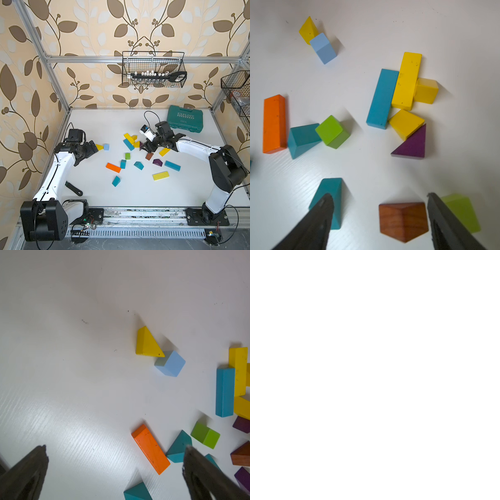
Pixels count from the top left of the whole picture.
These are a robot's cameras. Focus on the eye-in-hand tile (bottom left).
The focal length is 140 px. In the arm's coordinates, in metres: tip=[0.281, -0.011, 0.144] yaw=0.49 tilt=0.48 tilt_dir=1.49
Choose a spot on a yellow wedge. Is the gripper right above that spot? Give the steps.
Yellow wedge: at (147, 343)
Spot straight below the gripper: (92, 402)
Error right in the picture ~ 0.080 m
Error up in the picture ~ 0.086 m
Picture right, in the arm's axes = (cos(yaw), sin(yaw)) = (cos(0.49), sin(0.49)) = (0.882, 0.471)
Picture up, in the arm's axes = (-sin(yaw), cos(yaw)) = (-0.471, 0.882)
Move = error right * picture right + error up * picture up = 0.080 * (0.882, 0.471) + 0.086 * (-0.471, 0.882) = (0.030, 0.114) m
Target = tip + move = (0.281, -0.011) + (0.030, 0.114) = (0.311, 0.103) m
Distance to move = sqrt(0.030**2 + 0.114**2) = 0.118 m
Lined up (within 0.02 m)? 0.118 >= 0.02, so no
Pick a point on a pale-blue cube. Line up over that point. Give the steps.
Pale-blue cube: at (171, 364)
Spot straight below the gripper: (92, 402)
Error right in the picture ~ 0.120 m
Error up in the picture ~ 0.056 m
Picture right, in the arm's axes = (cos(yaw), sin(yaw)) = (cos(0.49), sin(0.49)) = (0.882, 0.471)
Picture up, in the arm's axes = (-sin(yaw), cos(yaw)) = (-0.471, 0.882)
Move = error right * picture right + error up * picture up = 0.120 * (0.882, 0.471) + 0.056 * (-0.471, 0.882) = (0.079, 0.106) m
Target = tip + move = (0.281, -0.011) + (0.079, 0.106) = (0.360, 0.095) m
Distance to move = sqrt(0.079**2 + 0.106**2) = 0.132 m
Already lined up (within 0.02 m)? 0.132 >= 0.02, so no
